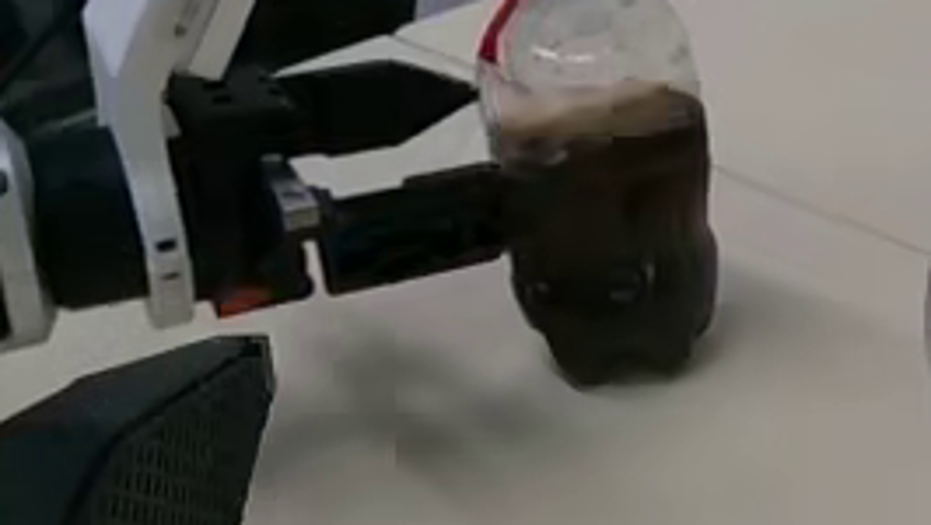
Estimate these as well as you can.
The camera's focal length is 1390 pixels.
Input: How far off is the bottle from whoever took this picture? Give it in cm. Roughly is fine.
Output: 38
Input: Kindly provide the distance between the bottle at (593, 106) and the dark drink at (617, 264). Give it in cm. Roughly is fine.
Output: 5
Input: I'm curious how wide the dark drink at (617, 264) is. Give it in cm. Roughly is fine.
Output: 6
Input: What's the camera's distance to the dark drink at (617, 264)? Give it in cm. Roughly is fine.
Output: 40
